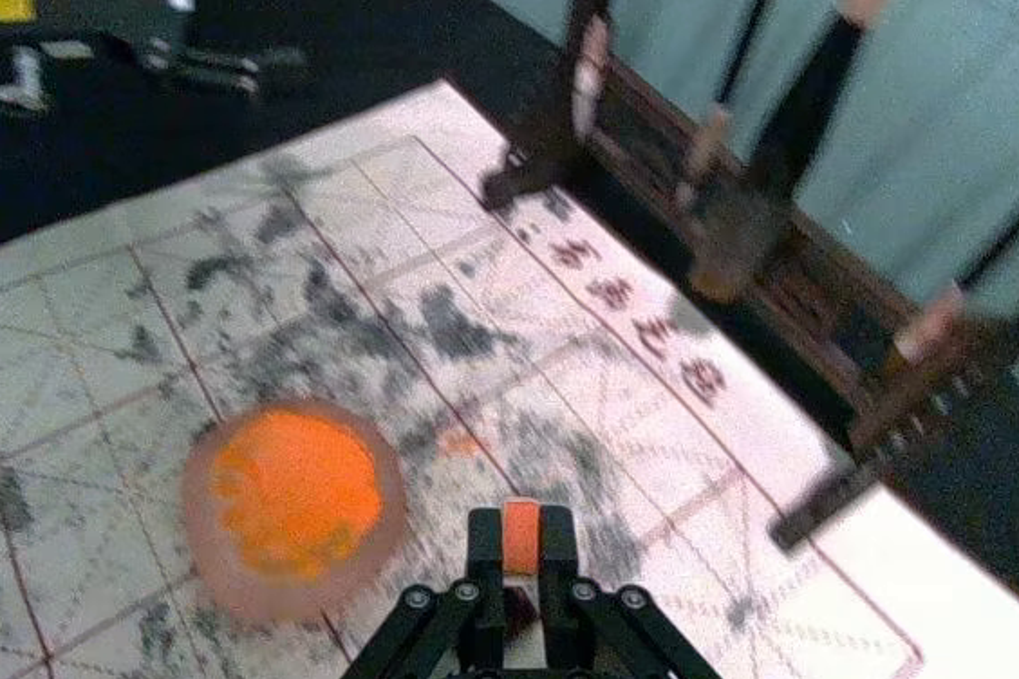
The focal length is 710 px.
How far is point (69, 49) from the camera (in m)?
0.34
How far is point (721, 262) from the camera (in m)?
0.31
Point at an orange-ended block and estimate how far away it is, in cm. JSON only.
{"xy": [519, 511], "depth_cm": 16.3}
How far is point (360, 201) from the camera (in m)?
0.45
